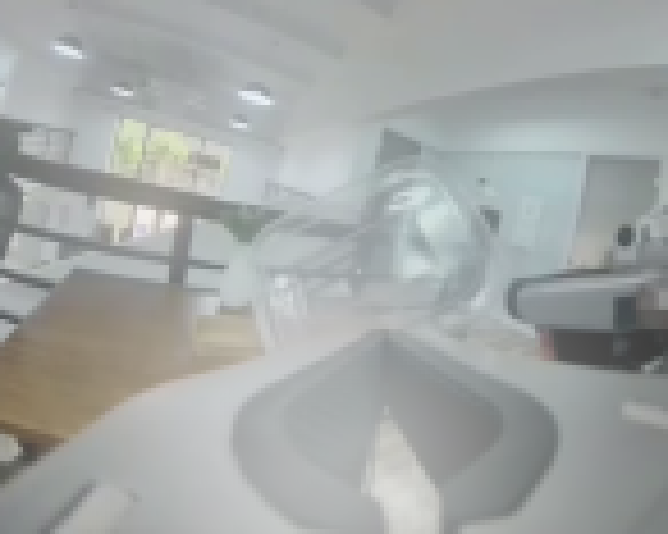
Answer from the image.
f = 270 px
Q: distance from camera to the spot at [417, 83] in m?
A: The depth is 2.14 m.
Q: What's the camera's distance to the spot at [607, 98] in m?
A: The camera is 1.73 m from the spot at [607, 98].
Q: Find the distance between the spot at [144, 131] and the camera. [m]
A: Estimated at 5.76 m.
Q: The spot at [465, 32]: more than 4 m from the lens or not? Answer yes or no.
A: no
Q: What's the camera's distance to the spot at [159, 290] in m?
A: It's 0.82 m away.
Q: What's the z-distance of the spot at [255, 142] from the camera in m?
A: Looks like 6.42 m.
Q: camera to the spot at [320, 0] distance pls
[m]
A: It's 2.65 m away.
